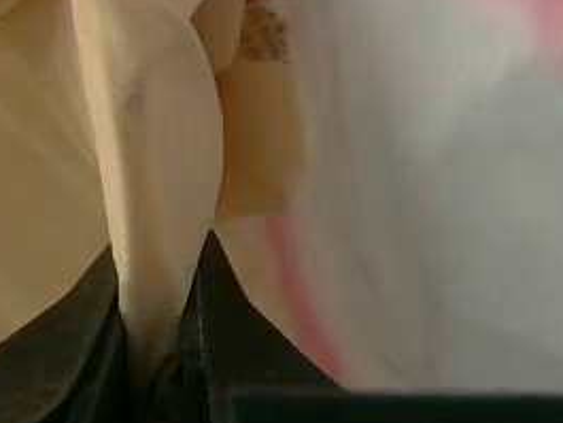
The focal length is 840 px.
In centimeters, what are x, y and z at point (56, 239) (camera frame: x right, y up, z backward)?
(-4.6, -0.6, -16.9)

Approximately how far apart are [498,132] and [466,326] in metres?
0.066

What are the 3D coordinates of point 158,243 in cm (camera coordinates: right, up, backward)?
(-1.7, -0.4, -11.7)

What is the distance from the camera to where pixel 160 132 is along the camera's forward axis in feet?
0.402

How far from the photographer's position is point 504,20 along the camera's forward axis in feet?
0.803

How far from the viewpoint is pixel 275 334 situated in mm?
98

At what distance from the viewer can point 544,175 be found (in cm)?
24.8

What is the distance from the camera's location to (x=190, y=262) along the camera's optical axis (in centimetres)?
12.0

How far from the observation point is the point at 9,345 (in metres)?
0.092

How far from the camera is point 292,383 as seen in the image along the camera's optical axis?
82 millimetres

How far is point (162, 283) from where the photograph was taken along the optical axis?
4.46 inches

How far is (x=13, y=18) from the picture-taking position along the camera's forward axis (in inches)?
6.00

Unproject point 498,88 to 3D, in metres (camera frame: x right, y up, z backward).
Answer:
(0.063, 0.037, -0.251)

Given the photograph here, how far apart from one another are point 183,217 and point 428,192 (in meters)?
0.170
